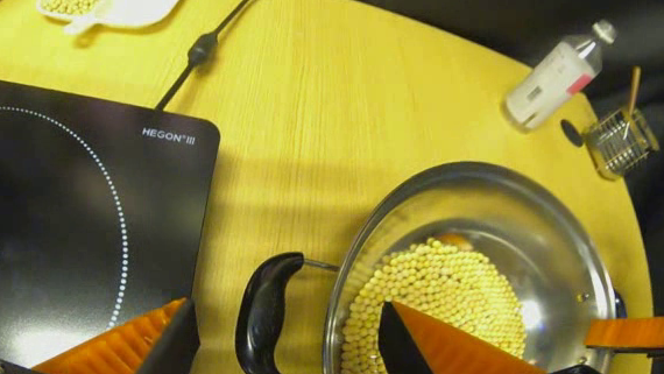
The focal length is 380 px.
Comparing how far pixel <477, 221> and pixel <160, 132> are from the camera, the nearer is pixel <160, 132>.
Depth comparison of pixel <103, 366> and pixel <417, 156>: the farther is pixel <417, 156>.
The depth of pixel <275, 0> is 0.38 metres.
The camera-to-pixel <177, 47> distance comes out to 0.30 metres.
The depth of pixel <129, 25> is 0.28 metres.
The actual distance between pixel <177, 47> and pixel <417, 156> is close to 0.25 metres.
